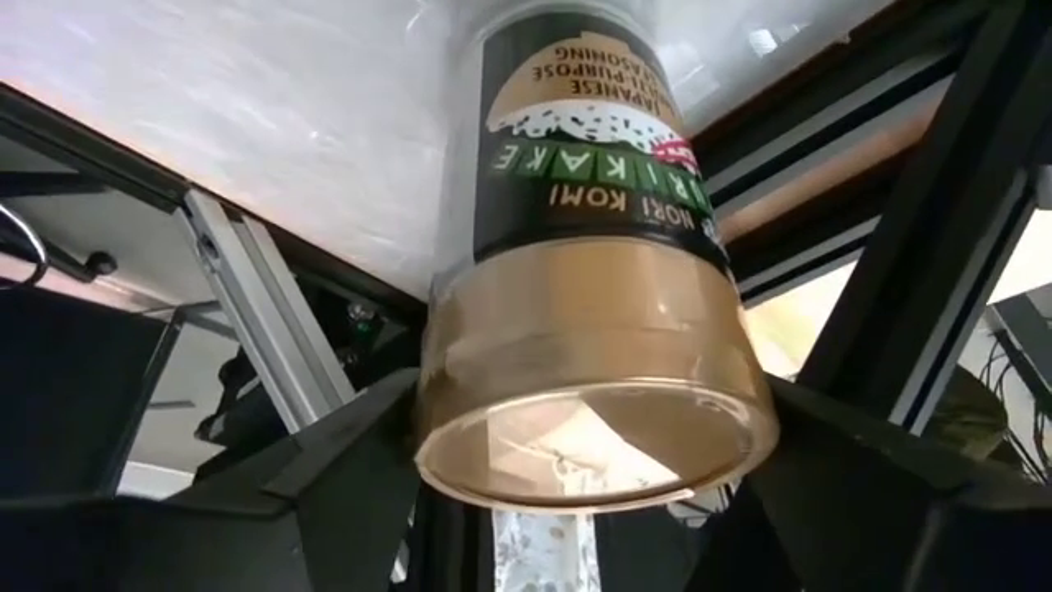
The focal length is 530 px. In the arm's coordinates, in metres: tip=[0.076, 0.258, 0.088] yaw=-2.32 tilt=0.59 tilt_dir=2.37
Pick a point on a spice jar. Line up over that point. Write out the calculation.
Spice jar: at (585, 247)
Spot straight below the gripper: (585, 388)
Offset right in the image ≈ -0.003 m
Offset up in the image ≈ 0.037 m
Image right, in the arm's axes = (cos(yaw), sin(yaw)) = (cos(-2.32), sin(-2.32)) = (-0.681, -0.732)
Image up, in the arm's axes = (-sin(yaw), cos(yaw)) = (0.732, -0.681)
Move = offset right × image right + offset up × image up = -0.003 × (-0.681, -0.732) + 0.037 × (0.732, -0.681) = (0.029, -0.023) m
New position = tip + move = (0.076, 0.258) + (0.029, -0.023) = (0.105, 0.235) m
Distance to move = √(0.029² + (-0.023)²) = 0.037 m
Lined up before the move (within 0.02 m)? 0.037 ≥ 0.02, so no
